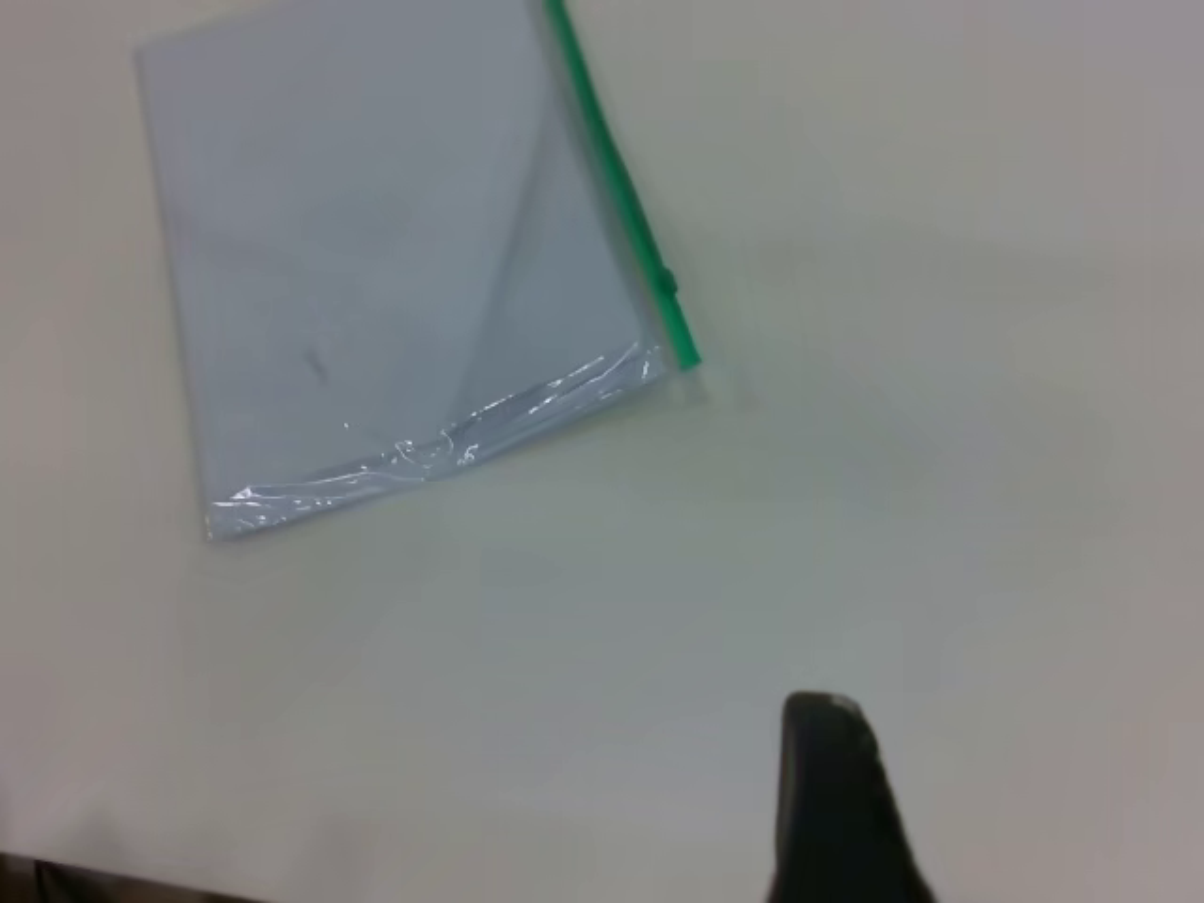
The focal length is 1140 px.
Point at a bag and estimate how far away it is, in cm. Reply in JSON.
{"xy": [375, 264], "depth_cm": 56.2}
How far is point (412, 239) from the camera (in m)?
0.564
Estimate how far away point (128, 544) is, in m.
0.525
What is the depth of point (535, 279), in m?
0.545
